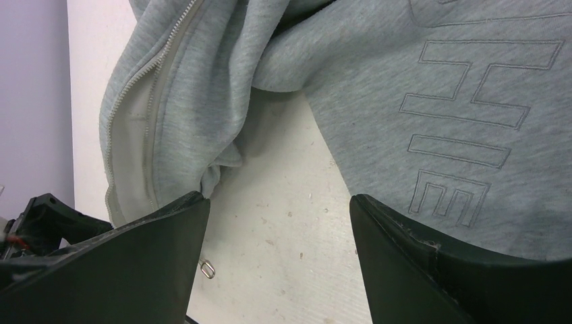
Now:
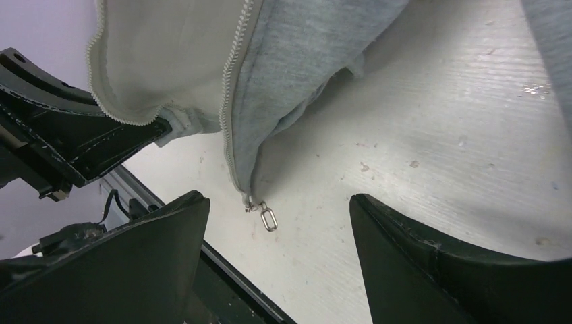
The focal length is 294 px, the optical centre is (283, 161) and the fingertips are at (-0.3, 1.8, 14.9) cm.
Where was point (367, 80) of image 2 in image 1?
[254, 162]
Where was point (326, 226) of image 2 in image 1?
[249, 268]
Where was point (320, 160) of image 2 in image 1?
[237, 219]
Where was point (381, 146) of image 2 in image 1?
[270, 205]
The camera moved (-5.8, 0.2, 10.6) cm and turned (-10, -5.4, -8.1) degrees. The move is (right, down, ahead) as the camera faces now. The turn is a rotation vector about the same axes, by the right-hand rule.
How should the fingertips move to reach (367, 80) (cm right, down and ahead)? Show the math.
In image 1: (254, 162)
Lens distortion: small
Without the rotation = (254, 162) rotated by (10, 5.4, 8.1) degrees = (285, 108)
Parallax in x = 285 - 367 = -82 px
Pixels from centre = 285 - 283 = 2 px
Depth = (focal length * move right - pixels from centre * move ahead) / parallax = (294 * (-5.8) - 2 * 10.6) / (-82) = (-1705.2 - 21.2) / (-82) = -1726.4 / (-82) = 21.1 cm
Right of the camera = (x - centre x) * depth / focal length = (367 - 283) * 21.1 / 294 = 6.0 cm
Down from the camera = (y - centre y) * depth / focal length = (80 - 161) * 21.1 / 294 = -5.8 cm
Offset = (right, down, depth) - fingertips = (6.0, -5.8, 21.1) - (-0.3, 1.8, 14.9) = (6.3, -7.6, 6.2) cm
Is that point where the fingertips would close? no
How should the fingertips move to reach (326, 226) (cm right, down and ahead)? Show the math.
In image 1: (249, 268)
Lens distortion: small
Without the rotation = (249, 268) rotated by (10, 5.4, 8.1) degrees = (267, 209)
Parallax in x = 267 - 326 = -59 px
Pixels from centre = 267 - 283 = -16 px
Depth = (focal length * move right - pixels from centre * move ahead) / parallax = (294 * (-5.8) - (-16) * 10.6) / (-59) = (-1705.2 - (-169.6)) / (-59) = -1535.6 / (-59) = 26.0 cm
Right of the camera = (x - centre x) * depth / focal length = (326 - 283) * 26.0 / 294 = 3.8 cm
Down from the camera = (y - centre y) * depth / focal length = (226 - 161) * 26.0 / 294 = 5.7 cm
Offset = (right, down, depth) - fingertips = (3.8, 5.7, 26.0) - (-0.3, 1.8, 14.9) = (4.1, 3.9, 11.1) cm
Is that point where the fingertips would close? no
